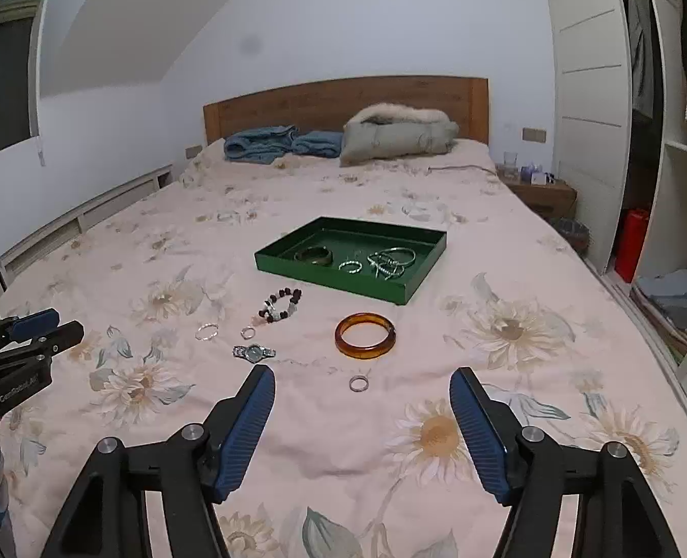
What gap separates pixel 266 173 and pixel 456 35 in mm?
1391

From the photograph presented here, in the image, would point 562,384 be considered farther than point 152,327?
No

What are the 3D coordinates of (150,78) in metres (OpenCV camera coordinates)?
(-1.489, -1.523, 1.677)

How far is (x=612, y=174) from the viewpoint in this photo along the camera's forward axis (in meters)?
0.975

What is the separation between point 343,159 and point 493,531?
4.746 feet

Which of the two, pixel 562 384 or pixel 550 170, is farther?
pixel 550 170

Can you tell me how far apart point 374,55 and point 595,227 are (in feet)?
5.127

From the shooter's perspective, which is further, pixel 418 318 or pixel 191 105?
pixel 191 105

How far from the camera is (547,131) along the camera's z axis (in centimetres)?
151.4

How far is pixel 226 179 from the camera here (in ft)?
4.867

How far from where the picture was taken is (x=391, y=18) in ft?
4.542

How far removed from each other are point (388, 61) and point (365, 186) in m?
1.102

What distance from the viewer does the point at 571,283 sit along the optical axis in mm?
430

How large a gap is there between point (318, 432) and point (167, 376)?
216mm

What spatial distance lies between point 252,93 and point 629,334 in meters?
2.197

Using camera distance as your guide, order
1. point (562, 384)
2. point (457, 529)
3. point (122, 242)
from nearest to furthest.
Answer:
1. point (457, 529)
2. point (562, 384)
3. point (122, 242)

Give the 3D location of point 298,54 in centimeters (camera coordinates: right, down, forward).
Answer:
(-30.7, -142.0, 160.0)

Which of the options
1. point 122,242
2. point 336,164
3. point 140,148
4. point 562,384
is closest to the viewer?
point 562,384

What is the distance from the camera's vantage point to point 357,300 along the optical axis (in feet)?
1.502

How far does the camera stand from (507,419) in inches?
2.90

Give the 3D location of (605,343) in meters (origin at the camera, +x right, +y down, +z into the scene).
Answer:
(0.341, 0.082, 0.299)

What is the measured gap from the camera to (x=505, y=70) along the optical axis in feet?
4.545

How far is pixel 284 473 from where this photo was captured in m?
0.237
